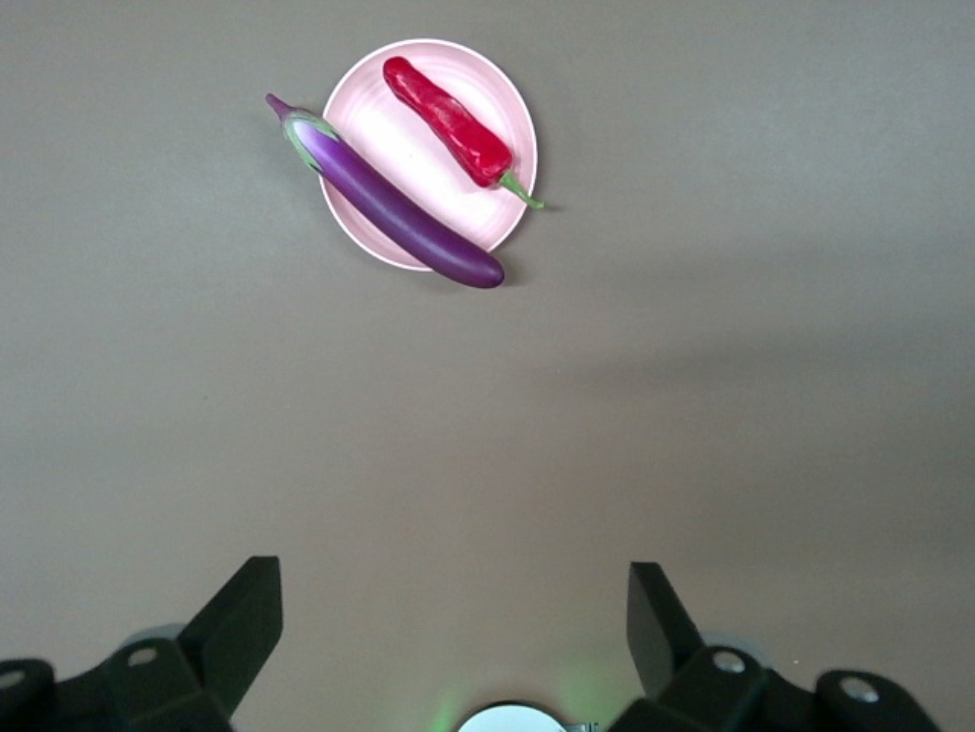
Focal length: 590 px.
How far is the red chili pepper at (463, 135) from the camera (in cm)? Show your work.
Actual span: about 17.4 cm
Opposite edges: (387, 60), (535, 207)
Span in the image = sqrt((535 - 387)^2 + (207 - 60)^2) = 209 px
Depth = focal length * actual span / span in the image = 590 * 17.4 / 209 = 49.1 cm
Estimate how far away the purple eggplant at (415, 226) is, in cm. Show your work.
Actual span: about 22.7 cm
Opposite edges: (279, 116), (490, 287)
Span in the image = sqrt((490 - 279)^2 + (287 - 116)^2) = 272 px
Depth = focal length * actual span / span in the image = 590 * 22.7 / 272 = 49.2 cm
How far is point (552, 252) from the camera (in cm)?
57.0
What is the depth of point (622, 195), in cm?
55.7
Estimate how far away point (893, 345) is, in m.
0.591
